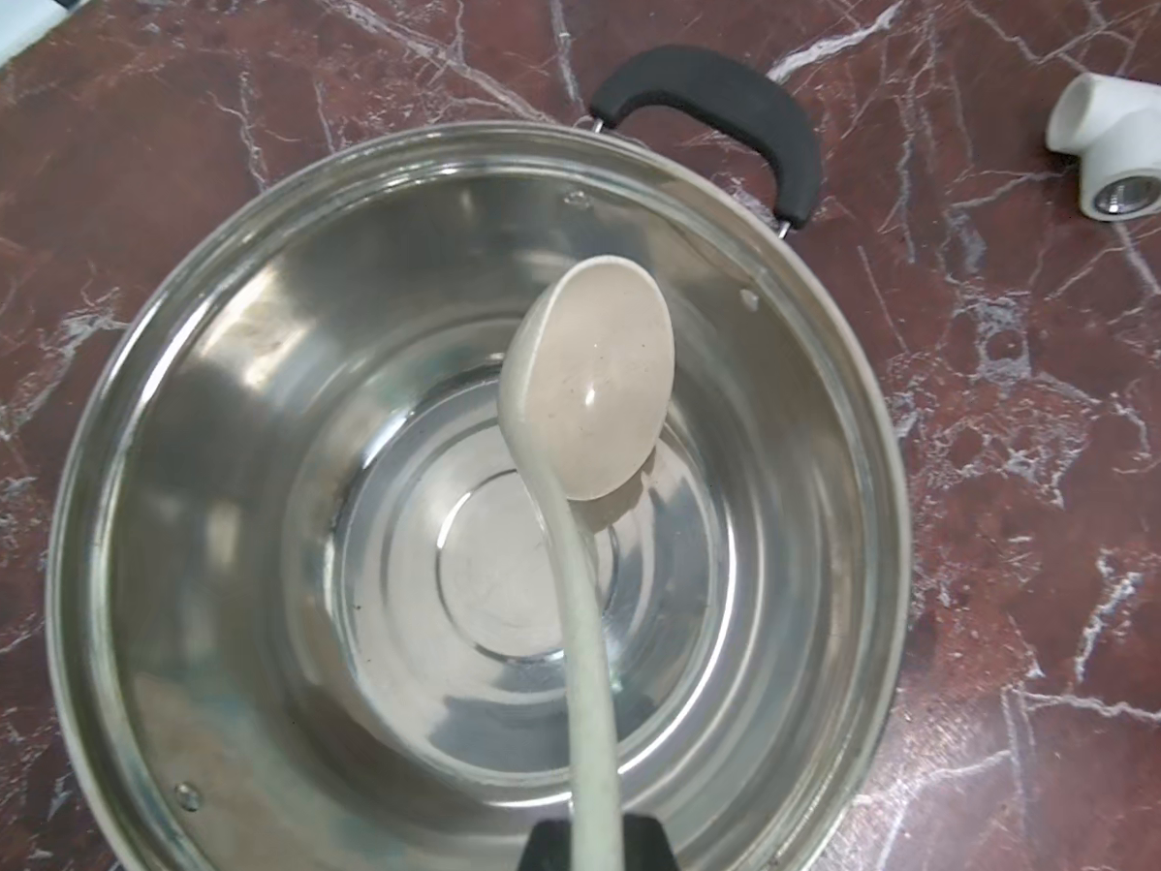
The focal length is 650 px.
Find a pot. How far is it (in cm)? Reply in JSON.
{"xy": [299, 595], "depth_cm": 27.3}
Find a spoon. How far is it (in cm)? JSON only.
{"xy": [584, 386], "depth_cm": 25.7}
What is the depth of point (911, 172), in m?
0.36
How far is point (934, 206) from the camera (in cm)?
35.1
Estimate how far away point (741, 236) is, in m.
0.22
